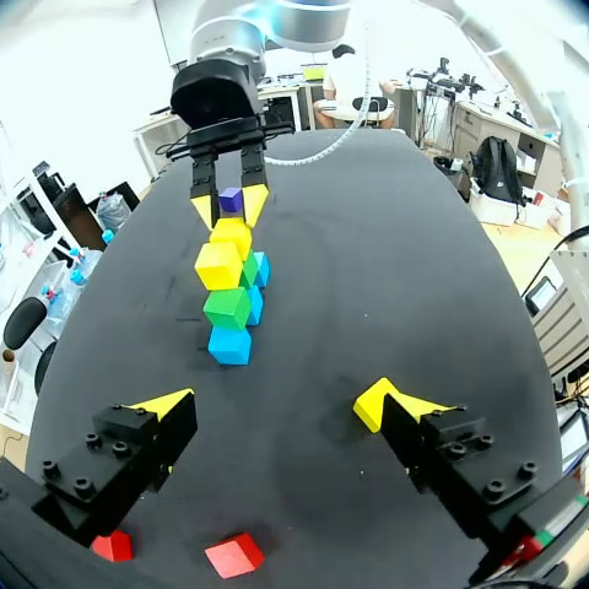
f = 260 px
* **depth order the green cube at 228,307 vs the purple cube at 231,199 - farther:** purple cube
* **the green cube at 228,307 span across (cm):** 4.1
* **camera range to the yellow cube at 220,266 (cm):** 20.3
